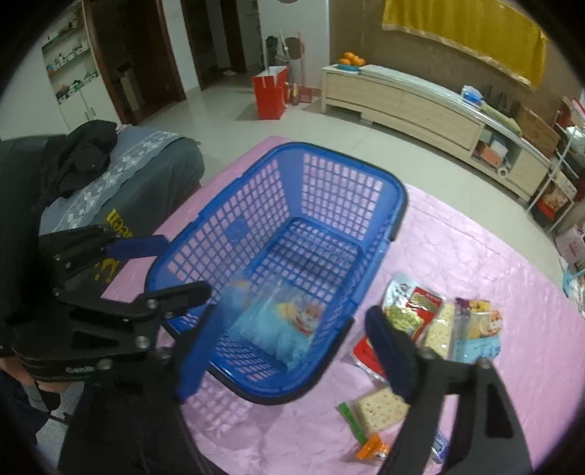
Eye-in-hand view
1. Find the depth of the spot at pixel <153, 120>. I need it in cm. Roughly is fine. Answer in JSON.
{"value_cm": 183}
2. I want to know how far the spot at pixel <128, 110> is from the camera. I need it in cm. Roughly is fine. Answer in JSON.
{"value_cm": 206}
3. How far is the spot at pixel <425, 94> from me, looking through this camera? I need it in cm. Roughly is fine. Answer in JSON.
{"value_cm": 91}
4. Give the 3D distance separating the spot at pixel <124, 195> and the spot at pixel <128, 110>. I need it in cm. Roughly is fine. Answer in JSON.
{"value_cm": 305}
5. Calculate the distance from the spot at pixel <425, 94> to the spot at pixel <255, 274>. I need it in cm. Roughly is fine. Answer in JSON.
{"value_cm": 139}
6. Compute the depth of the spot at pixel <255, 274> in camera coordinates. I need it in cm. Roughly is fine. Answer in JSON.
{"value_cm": 31}
